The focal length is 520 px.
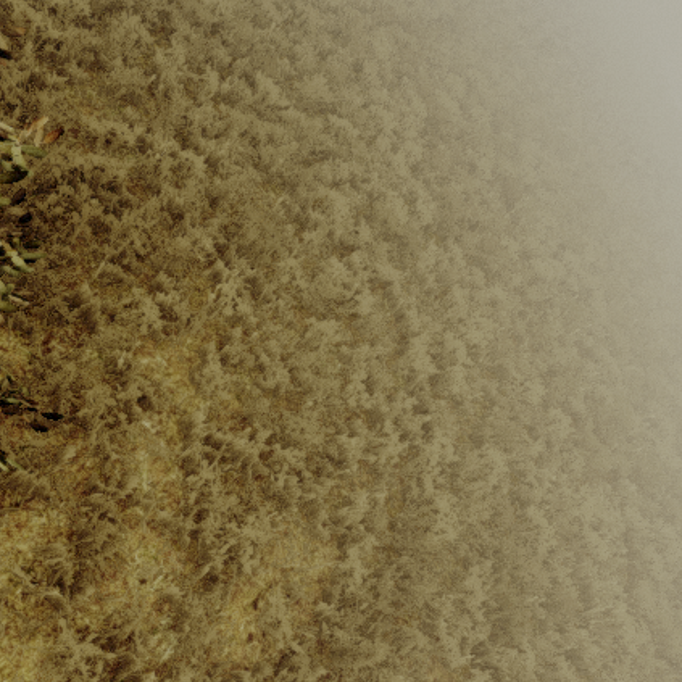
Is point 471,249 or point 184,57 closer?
point 184,57

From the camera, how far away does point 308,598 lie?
16.6 feet

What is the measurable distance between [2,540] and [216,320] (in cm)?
267

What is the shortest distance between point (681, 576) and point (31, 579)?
10749 mm

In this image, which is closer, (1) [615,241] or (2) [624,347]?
(2) [624,347]

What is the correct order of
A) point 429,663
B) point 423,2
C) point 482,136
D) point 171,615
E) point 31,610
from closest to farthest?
point 31,610, point 171,615, point 429,663, point 482,136, point 423,2

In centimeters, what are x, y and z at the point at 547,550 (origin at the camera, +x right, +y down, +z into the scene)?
(300, 301, 779)

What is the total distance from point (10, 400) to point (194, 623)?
2375 mm

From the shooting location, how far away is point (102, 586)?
4176 millimetres

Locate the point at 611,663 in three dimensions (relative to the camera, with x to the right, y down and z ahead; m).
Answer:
(3.64, 4.30, 7.35)

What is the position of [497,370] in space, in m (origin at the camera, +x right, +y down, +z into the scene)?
(2.66, 0.46, 8.88)

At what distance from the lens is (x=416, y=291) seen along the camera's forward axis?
27.4ft

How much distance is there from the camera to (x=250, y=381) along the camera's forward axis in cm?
578

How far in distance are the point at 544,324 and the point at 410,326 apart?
317cm

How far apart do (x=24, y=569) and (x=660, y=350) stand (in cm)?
1321

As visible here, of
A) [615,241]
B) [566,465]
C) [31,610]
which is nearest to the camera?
[31,610]

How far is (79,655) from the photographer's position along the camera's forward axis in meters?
3.44

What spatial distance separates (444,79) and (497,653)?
12.5m

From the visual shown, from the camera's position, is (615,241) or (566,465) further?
(615,241)

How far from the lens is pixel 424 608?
5635mm

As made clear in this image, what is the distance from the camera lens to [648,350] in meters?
12.6

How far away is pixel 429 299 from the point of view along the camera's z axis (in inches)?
338

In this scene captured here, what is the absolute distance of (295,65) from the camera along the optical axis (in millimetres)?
8607
